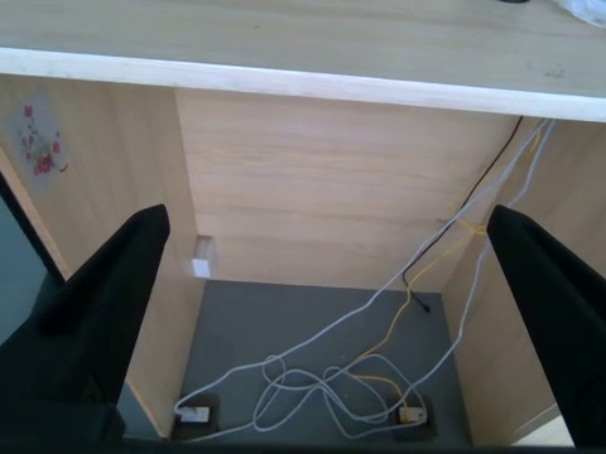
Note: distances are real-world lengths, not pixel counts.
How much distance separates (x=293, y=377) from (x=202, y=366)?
264 millimetres

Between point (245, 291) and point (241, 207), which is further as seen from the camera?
point (245, 291)

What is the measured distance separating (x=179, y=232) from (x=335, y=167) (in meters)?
0.410

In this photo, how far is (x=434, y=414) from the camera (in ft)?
3.820

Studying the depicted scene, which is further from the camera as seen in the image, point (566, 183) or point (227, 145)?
point (227, 145)

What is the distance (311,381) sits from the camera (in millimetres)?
1190

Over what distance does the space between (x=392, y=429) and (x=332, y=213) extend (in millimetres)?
611

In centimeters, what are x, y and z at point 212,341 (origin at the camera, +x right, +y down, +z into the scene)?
(-26.3, 34.5, 124.4)

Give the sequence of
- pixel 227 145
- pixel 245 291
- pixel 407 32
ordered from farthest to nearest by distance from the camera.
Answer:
pixel 245 291
pixel 227 145
pixel 407 32

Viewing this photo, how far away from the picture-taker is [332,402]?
1159 millimetres

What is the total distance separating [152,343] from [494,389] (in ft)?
2.738

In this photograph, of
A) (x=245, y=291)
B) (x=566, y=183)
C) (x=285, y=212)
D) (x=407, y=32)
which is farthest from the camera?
(x=245, y=291)

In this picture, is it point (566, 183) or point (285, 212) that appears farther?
point (285, 212)

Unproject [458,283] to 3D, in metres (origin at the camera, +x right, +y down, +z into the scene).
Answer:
(0.484, 0.176, 1.275)

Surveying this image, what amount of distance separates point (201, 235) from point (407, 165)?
1.986ft

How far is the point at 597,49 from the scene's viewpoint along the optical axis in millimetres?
361

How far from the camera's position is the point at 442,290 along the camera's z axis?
4.547 ft

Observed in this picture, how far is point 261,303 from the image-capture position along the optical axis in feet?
4.377

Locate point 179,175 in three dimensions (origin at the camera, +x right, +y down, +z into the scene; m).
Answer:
(-0.281, -0.116, 0.977)

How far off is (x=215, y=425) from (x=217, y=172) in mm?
670

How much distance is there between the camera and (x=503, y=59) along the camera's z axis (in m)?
0.321

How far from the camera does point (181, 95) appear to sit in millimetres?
896

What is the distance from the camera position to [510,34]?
0.362m
